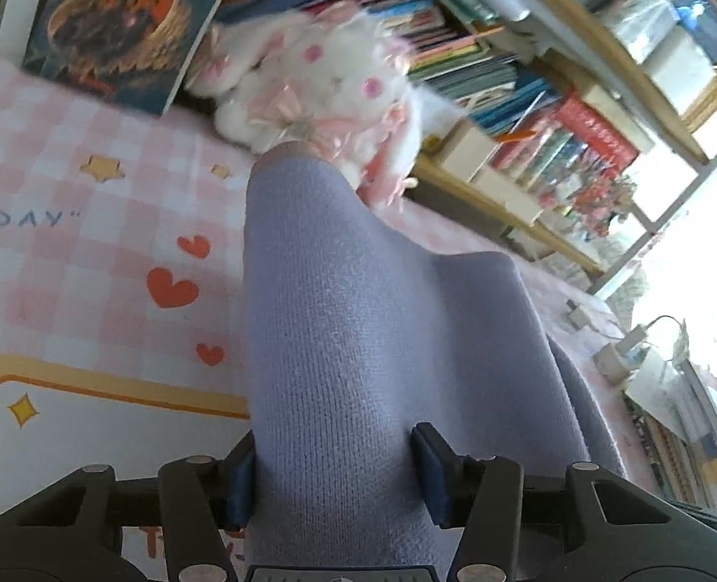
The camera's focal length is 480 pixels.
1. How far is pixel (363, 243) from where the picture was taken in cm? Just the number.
17.5
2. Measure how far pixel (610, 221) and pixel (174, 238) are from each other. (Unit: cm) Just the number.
70.3
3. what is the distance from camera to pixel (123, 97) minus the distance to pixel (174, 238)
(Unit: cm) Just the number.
6.1
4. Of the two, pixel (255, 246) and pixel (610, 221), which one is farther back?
pixel (610, 221)
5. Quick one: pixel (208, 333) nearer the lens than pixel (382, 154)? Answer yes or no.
yes
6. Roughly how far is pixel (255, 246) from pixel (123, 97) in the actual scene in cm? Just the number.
31.4
